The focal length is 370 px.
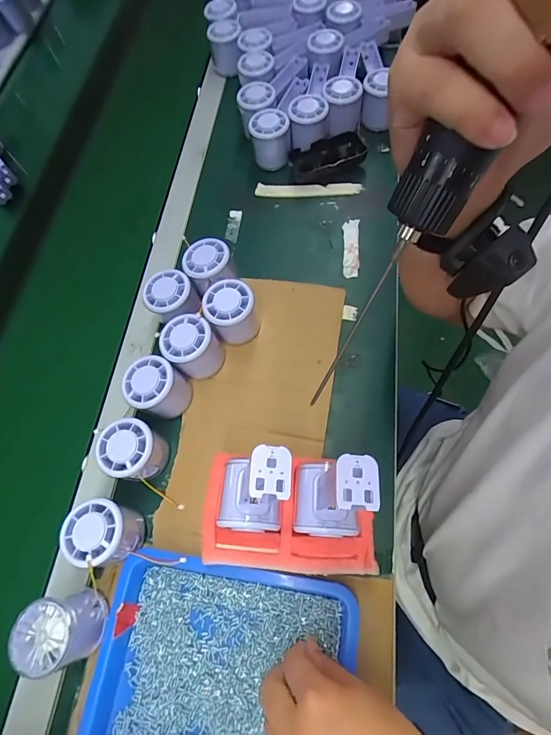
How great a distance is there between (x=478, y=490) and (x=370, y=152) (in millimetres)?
456

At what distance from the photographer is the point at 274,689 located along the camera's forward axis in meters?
0.275

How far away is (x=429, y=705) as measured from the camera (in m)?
0.472

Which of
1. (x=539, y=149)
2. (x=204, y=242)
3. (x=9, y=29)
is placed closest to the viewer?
(x=539, y=149)

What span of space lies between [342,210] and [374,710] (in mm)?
516

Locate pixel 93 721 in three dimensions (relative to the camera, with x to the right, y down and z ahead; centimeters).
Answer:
(-15.8, 30.8, 32.5)

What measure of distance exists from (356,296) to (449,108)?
0.321 m

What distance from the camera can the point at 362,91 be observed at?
19.81 inches

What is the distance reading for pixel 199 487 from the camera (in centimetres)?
40.0

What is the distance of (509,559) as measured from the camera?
0.305 m

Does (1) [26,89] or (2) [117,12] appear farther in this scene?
(2) [117,12]

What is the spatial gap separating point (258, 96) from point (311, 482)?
512mm

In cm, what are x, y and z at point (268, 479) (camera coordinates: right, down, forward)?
(-0.5, 7.0, 23.5)

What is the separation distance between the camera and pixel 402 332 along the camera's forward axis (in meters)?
0.488

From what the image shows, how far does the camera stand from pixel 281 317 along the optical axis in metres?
0.458

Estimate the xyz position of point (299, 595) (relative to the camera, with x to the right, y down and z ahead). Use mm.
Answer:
(22, 208, 341)

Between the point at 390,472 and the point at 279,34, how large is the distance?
2.072ft

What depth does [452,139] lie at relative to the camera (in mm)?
155

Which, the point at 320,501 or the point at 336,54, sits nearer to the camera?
the point at 320,501

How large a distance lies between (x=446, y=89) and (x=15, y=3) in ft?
3.104

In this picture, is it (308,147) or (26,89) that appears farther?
(26,89)

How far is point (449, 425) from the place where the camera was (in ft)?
1.823

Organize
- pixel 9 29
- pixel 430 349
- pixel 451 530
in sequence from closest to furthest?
pixel 451 530
pixel 430 349
pixel 9 29
